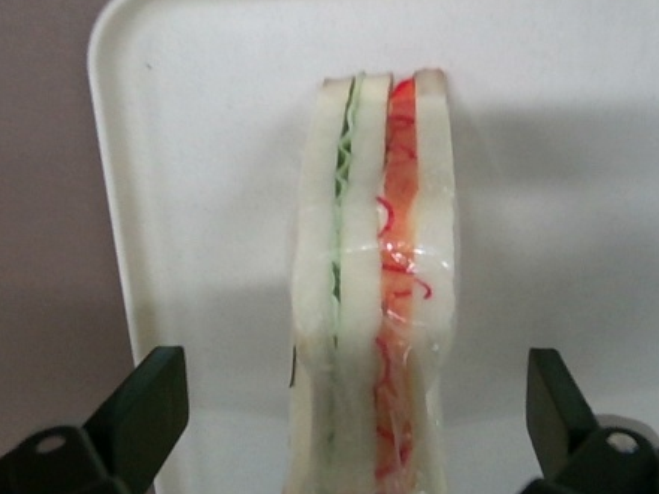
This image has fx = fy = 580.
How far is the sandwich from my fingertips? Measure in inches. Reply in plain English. That's about 0.8 inches.
